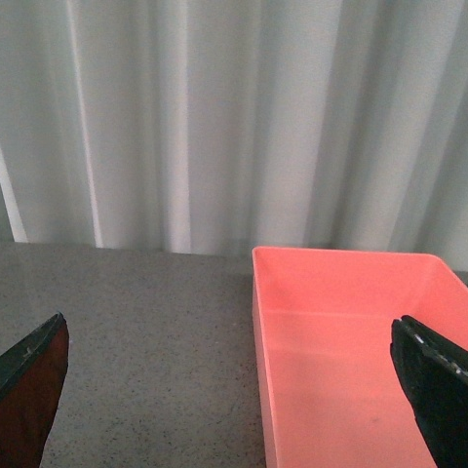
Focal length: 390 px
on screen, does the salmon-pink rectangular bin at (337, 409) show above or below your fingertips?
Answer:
The salmon-pink rectangular bin at (337, 409) appears below the fingertips in the photo.
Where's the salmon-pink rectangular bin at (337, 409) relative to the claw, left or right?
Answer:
Looks like right.
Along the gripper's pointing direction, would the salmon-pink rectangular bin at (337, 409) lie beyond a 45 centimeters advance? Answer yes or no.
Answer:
No.
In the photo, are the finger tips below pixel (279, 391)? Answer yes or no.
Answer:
No.
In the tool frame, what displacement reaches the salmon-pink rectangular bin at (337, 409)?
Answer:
Go 15.0 centimeters to the right, 30.0 centimeters down and 19.3 centimeters forward.
